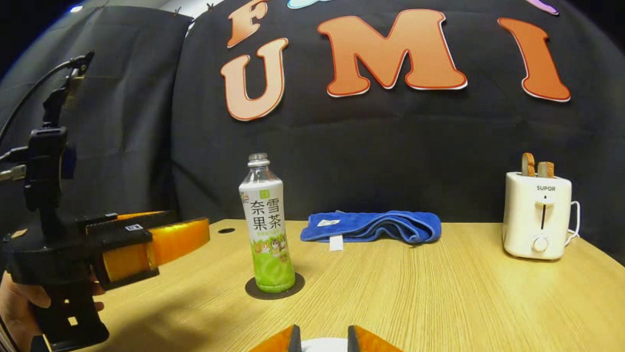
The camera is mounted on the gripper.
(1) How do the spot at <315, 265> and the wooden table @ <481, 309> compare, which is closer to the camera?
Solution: The wooden table @ <481, 309>, by the look of it.
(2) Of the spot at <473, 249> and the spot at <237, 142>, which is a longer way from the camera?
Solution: That's the spot at <237, 142>.
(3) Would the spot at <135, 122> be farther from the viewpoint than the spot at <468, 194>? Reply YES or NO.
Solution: YES
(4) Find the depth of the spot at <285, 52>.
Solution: Looks like 74.1 cm.
